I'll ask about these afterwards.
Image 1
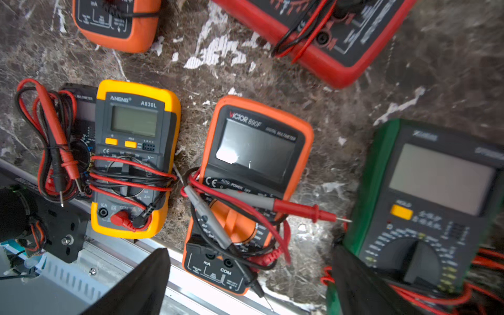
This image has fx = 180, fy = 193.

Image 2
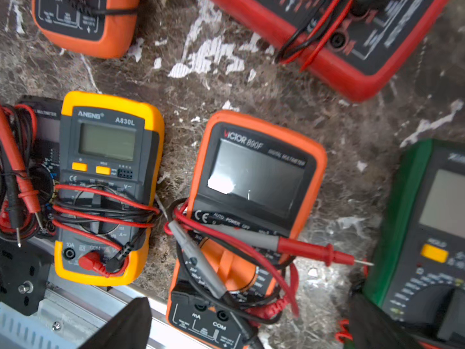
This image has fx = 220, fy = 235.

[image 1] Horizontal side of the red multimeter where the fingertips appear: left
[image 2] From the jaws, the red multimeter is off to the right as seen in the photo.
